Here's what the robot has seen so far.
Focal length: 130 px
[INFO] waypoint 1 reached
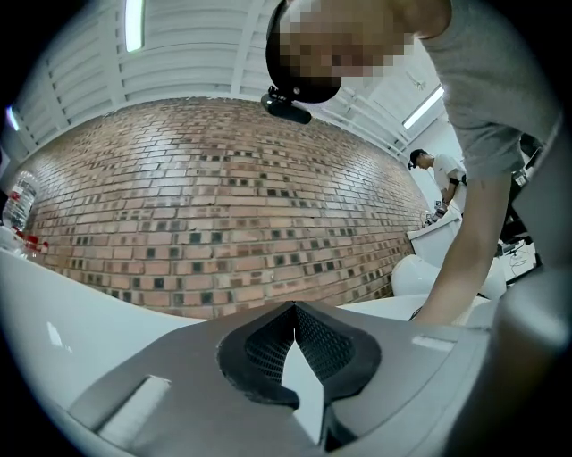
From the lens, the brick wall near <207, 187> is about 23.3 inches away.
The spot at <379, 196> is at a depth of 44.4 inches.
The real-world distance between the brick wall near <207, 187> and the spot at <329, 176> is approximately 32.2 inches.
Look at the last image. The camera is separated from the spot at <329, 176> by 37.4 inches.
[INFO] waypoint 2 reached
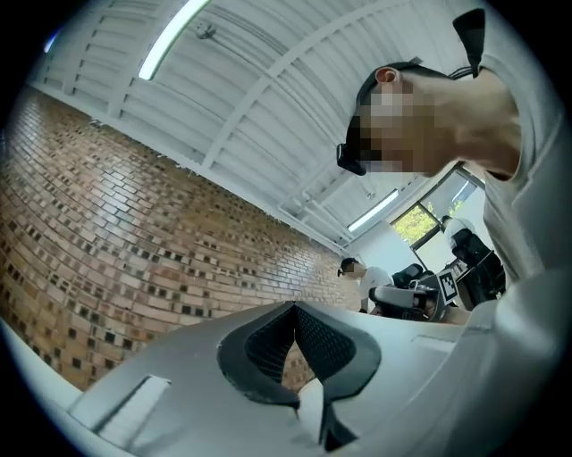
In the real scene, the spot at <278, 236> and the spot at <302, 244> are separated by 20.5 inches, point to point.
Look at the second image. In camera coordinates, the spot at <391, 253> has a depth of 99.0 inches.
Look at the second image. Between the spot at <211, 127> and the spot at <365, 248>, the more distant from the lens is the spot at <365, 248>.
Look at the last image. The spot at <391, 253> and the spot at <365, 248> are 24.0 inches apart.
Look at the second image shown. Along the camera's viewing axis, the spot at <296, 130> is 62.1 inches out.
